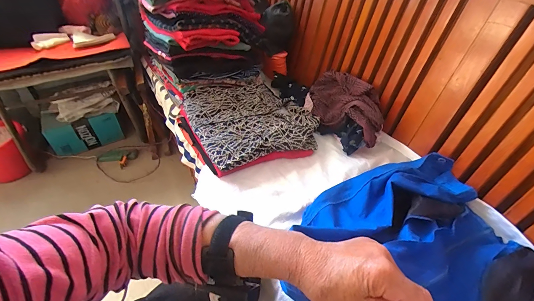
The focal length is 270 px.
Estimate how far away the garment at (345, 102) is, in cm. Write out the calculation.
Edge pixels: (310, 86), (383, 123)
True size ≈ 24.3 cm
Size in the image = sqrt((383 - 310)^2 + (123 - 86)^2) = 82 px
Depth = focal length * true size / size in the image = 270 * 24.3 / 82 = 80.0 cm
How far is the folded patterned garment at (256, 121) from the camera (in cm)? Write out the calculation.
Edge pixels: (178, 123), (318, 123)
True size ≈ 41.9 cm
Size in the image = 318 - 178 = 140 px
Depth = focal length * true size / size in the image = 270 * 41.9 / 140 = 80.8 cm
